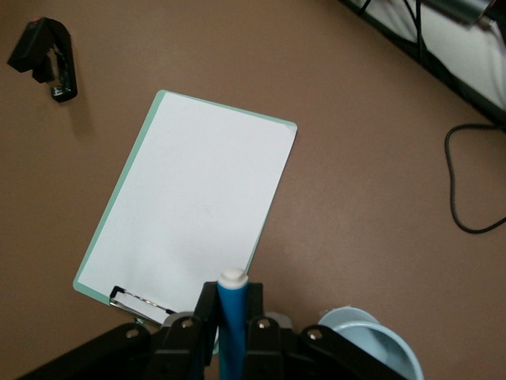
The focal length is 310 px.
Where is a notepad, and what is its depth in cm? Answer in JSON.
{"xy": [183, 219], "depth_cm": 40.8}
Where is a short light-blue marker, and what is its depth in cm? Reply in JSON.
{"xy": [232, 281], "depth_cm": 14.2}
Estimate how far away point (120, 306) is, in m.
0.39
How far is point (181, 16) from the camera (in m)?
0.49
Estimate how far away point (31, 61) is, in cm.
41.7
